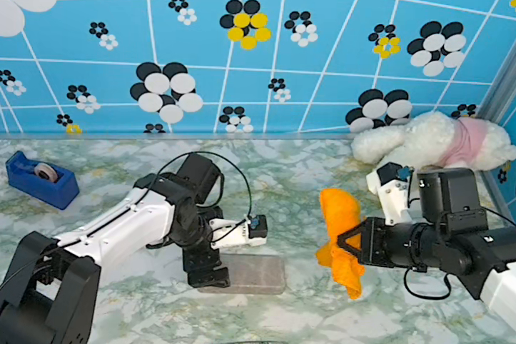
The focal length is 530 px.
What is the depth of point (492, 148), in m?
1.078
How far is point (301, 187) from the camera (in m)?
1.140
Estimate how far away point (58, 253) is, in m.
0.556
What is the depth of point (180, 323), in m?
0.940
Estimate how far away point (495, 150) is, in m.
1.078
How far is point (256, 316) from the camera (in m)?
0.945
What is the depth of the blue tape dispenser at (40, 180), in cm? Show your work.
Endpoints: (5, 162), (76, 197)
True size ≈ 16.5 cm
Apparent size = sqrt((76 - 5)^2 + (197 - 162)^2) = 79 px
Depth = focal length * true size / apparent size = 530 * 16.5 / 79 = 110.7 cm
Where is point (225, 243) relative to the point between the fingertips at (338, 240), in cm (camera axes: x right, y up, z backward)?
-17.5, -0.5, -1.2
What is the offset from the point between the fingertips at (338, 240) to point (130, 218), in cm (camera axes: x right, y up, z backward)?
-30.3, 4.7, 18.5
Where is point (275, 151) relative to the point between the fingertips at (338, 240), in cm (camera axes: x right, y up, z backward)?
-3.9, 16.2, -38.2
